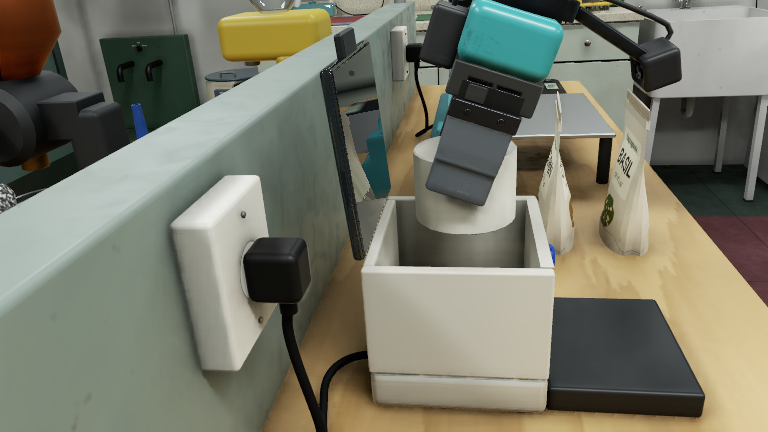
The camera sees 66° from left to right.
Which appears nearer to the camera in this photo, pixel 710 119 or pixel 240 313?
pixel 240 313

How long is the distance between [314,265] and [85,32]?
12.090ft

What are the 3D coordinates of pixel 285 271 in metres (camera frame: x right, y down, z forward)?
(-0.050, 0.028, 0.303)

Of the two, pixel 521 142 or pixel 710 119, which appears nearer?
pixel 521 142

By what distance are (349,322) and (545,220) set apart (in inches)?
9.00

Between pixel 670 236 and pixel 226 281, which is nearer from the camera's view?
pixel 226 281

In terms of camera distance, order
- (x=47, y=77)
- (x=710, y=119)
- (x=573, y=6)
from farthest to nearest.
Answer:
(x=710, y=119) > (x=47, y=77) > (x=573, y=6)

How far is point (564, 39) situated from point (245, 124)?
2.542 metres

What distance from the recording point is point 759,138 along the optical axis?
2740 millimetres

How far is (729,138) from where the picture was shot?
10.843 ft

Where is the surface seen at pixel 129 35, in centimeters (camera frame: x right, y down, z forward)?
(-152.6, -108.2, 355.4)

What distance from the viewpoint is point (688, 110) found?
295.0 cm

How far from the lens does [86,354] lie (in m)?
0.219

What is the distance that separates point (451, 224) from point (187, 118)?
19.0 cm

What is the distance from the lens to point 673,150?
3.374 m

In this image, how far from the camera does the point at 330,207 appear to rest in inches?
23.17

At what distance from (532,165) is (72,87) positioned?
60.8cm

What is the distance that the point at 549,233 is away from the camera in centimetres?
60.4

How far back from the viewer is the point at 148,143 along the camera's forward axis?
343mm

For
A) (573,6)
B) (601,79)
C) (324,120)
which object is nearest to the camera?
(573,6)

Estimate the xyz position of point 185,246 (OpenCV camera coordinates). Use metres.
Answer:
(-0.093, 0.014, 0.279)

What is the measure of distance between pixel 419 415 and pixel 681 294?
0.278 meters

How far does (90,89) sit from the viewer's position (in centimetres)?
361.8
